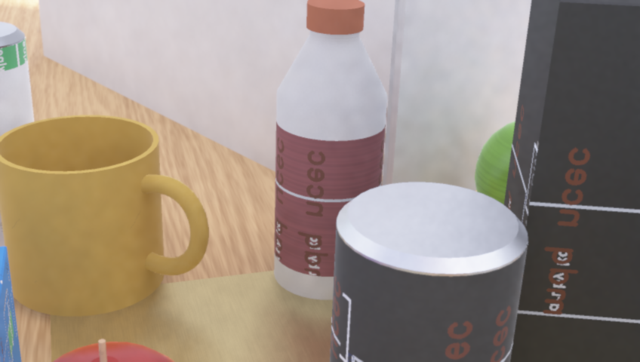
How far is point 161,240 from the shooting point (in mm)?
483

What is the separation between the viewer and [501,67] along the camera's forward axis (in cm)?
60.1

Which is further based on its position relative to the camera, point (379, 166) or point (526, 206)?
point (379, 166)

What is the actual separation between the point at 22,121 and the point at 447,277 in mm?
297

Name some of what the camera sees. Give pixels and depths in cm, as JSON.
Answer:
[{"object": "bottle", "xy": [324, 144], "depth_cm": 44.2}]

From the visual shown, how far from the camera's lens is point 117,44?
0.785 metres

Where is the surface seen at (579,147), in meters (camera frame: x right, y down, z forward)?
(0.104, -0.013, 0.341)

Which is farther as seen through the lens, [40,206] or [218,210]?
[218,210]

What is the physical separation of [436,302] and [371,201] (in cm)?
5.6

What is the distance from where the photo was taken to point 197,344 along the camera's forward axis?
43.6 cm

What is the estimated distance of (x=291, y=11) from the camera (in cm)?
58.8

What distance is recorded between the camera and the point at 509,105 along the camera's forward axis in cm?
62.3

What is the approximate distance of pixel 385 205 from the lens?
33.9cm

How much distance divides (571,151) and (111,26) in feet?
1.796

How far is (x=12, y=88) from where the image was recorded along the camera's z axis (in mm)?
479

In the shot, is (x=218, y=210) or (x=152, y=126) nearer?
(x=218, y=210)

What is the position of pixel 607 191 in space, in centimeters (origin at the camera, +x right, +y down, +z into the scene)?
(11.7, 0.4, 34.8)

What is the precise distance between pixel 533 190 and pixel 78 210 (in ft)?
0.739
